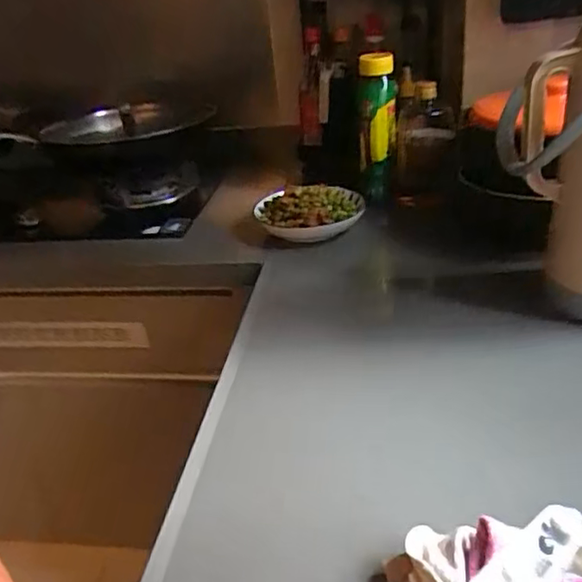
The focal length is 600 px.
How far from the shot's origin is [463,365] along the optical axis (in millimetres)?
740

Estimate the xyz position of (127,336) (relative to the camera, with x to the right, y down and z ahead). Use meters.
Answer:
(-0.275, 0.076, 1.011)

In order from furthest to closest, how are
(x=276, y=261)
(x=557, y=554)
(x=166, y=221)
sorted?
(x=166, y=221), (x=276, y=261), (x=557, y=554)

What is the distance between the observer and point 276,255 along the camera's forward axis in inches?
36.80

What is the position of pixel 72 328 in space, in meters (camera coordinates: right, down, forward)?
(-0.367, 0.063, 1.014)

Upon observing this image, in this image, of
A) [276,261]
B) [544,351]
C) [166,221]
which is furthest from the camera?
[166,221]

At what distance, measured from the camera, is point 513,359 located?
702mm

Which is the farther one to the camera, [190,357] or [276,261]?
[190,357]

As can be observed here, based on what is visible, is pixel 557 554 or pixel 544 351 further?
pixel 544 351

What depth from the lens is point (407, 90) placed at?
104.3 cm

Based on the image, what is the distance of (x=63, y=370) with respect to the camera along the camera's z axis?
3.543 ft

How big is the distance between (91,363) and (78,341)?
0.061 metres

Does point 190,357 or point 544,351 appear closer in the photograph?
point 544,351

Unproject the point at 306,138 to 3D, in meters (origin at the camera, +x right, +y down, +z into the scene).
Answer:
(0.033, -0.334, 1.318)

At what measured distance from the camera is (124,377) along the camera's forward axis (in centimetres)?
107.6

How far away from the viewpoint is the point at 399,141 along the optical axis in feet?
3.316

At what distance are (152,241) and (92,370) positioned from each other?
0.271 m

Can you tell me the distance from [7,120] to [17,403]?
0.573m

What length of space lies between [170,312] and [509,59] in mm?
710

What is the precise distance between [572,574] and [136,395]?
0.970 m

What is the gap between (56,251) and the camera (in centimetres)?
100.9

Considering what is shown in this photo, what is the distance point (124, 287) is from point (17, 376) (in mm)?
303

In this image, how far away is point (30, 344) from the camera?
3.439 feet
